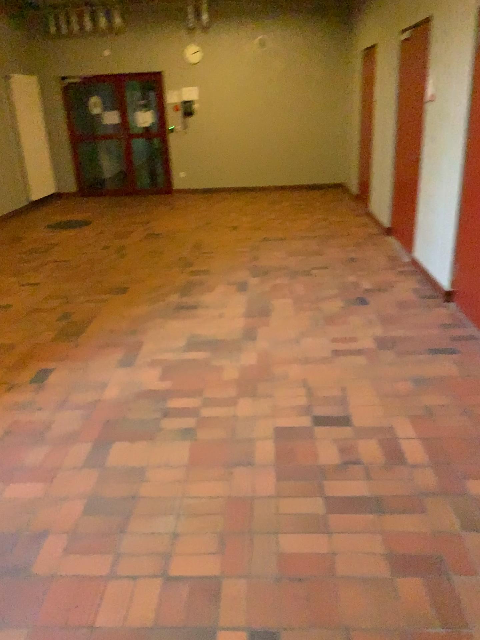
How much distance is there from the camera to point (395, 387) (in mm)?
3041

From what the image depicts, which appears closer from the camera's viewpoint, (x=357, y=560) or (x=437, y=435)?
(x=357, y=560)

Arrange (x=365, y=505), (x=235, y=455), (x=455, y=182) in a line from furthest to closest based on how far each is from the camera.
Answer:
(x=455, y=182), (x=235, y=455), (x=365, y=505)

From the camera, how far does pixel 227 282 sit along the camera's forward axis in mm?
4973

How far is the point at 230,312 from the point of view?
13.9 ft

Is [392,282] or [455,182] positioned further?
[392,282]

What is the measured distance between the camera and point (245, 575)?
1.88 meters

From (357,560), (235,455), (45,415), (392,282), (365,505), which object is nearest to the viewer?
(357,560)

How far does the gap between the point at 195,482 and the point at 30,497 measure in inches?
28.1

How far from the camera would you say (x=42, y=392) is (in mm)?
3154

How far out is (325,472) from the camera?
2375 millimetres

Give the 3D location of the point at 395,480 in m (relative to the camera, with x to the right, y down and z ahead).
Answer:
(0.68, 0.72, 2.31)

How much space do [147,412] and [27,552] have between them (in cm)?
101

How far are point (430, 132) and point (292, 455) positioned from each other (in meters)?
3.19

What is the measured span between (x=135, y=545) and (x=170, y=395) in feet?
3.67

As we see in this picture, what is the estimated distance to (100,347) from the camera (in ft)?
12.1

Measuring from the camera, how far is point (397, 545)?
1974mm

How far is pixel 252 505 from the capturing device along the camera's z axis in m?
2.21

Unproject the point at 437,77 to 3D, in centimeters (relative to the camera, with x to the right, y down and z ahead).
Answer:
(159, -189, 426)

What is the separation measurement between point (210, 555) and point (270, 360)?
5.26ft

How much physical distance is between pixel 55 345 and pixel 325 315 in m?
2.01

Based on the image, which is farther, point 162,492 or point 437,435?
point 437,435

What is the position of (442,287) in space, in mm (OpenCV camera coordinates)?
(1660, -208, 4336)
